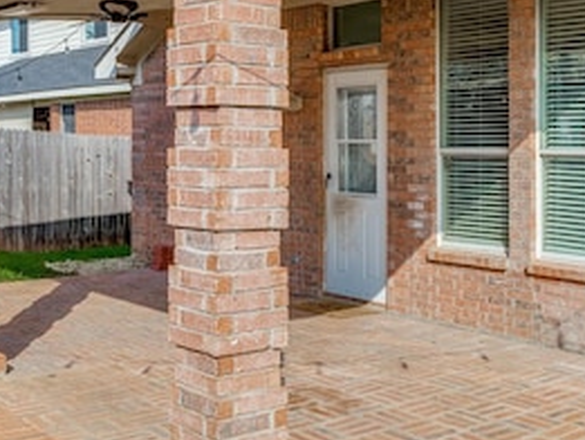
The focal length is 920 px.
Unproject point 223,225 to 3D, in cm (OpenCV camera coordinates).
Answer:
(-27, 2, 355)

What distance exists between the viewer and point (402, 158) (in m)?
8.02

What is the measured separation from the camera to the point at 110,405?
5.60 meters

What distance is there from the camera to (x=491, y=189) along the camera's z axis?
7.38m

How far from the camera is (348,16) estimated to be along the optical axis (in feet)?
28.6

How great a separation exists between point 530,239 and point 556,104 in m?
1.03

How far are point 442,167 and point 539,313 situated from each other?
1.51 meters

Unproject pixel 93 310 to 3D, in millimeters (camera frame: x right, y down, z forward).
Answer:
(-1878, 844, 8734)

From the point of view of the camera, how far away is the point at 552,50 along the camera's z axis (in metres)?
6.81

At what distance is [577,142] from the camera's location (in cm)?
670

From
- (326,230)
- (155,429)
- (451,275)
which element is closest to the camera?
(155,429)

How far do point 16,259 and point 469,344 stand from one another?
808 cm

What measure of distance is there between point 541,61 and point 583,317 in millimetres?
1910

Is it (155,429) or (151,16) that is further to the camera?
(151,16)

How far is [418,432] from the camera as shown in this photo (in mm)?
5069

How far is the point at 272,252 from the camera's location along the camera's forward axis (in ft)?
12.2

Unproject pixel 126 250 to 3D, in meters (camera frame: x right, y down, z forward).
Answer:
(-2.62, 0.46, 14.59)

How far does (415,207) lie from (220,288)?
4.60m

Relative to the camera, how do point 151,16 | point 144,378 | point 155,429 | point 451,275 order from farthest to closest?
1. point 151,16
2. point 451,275
3. point 144,378
4. point 155,429

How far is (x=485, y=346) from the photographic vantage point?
273 inches

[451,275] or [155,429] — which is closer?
[155,429]

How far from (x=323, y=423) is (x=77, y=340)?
2.93m

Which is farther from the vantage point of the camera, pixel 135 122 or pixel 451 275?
pixel 135 122
